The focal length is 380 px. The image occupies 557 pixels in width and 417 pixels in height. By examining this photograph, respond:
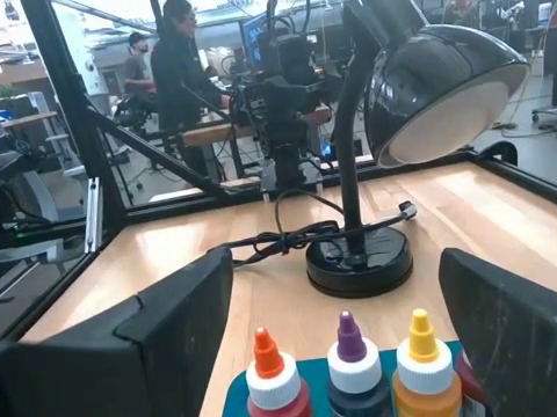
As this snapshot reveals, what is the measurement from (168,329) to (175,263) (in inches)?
20.48

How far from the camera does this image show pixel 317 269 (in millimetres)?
421

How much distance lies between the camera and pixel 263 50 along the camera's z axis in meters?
0.609

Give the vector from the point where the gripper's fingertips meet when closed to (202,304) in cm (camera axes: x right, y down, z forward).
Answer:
(-3.5, 0.3, -2.2)

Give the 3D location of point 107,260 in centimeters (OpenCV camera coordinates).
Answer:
(-28.2, 8.5, 64.3)

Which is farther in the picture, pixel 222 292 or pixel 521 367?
pixel 222 292

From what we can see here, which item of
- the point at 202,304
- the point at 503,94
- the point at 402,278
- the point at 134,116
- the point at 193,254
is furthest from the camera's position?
the point at 134,116

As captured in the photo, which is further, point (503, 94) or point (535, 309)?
point (503, 94)

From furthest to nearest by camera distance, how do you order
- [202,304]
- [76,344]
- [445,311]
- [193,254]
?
1. [193,254]
2. [445,311]
3. [202,304]
4. [76,344]

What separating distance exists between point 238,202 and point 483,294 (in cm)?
70.4

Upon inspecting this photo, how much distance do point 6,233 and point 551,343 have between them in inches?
37.18

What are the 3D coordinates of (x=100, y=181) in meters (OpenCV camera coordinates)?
(-0.340, -0.052, 0.746)

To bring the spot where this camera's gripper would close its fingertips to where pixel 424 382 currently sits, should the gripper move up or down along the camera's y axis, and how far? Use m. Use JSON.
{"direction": "down", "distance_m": 0.065}

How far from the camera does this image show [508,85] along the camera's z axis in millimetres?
244

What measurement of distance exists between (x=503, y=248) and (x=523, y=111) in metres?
4.300

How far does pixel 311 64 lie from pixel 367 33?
0.283 metres

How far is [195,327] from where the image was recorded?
0.083 metres

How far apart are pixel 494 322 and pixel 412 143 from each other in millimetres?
208

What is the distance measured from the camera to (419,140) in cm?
26.4

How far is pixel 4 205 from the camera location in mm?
788

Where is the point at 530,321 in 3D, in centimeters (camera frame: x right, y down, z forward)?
(4.7, 2.1, 6.6)

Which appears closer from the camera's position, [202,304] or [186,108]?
[202,304]

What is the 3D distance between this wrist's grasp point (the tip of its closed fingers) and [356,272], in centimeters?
29.4

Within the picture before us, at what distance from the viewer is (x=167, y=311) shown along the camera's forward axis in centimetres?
7.1

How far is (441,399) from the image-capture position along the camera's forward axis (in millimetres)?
176

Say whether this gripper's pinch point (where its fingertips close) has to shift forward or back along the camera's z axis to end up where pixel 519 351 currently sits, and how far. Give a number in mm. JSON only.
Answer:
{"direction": "back", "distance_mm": 38}

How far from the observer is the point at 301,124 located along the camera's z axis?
0.692 m
